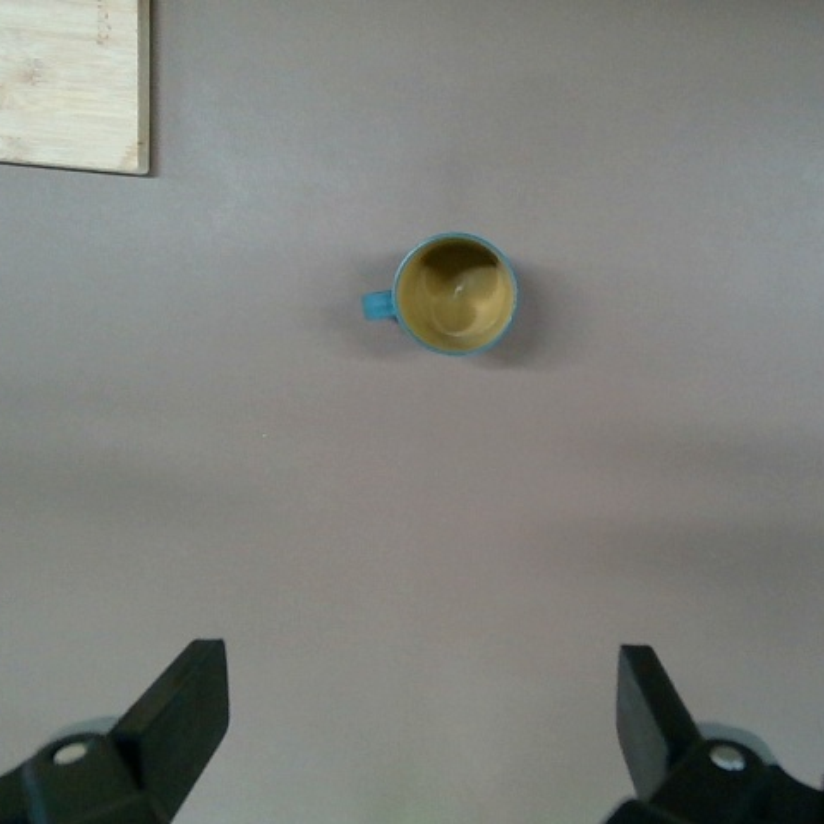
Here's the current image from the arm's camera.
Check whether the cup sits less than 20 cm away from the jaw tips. no
